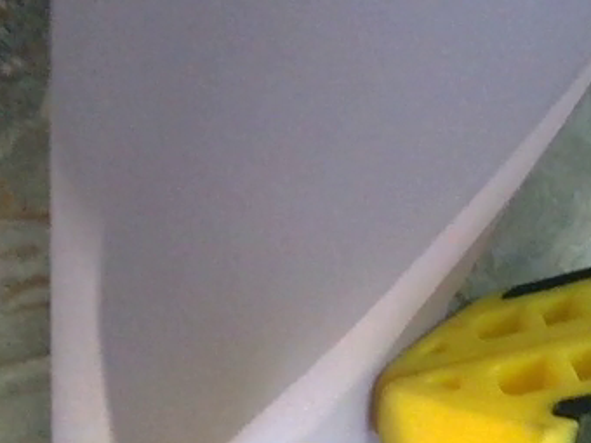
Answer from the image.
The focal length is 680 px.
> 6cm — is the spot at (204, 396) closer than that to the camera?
No
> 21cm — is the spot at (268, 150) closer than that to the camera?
Yes
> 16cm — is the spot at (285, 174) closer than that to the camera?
Yes
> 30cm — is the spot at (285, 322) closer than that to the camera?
Yes
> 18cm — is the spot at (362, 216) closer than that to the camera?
Yes
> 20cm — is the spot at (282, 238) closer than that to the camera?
Yes
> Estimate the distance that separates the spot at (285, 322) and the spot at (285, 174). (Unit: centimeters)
Around 2.6cm
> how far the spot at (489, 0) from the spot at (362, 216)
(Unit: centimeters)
Around 5.6cm
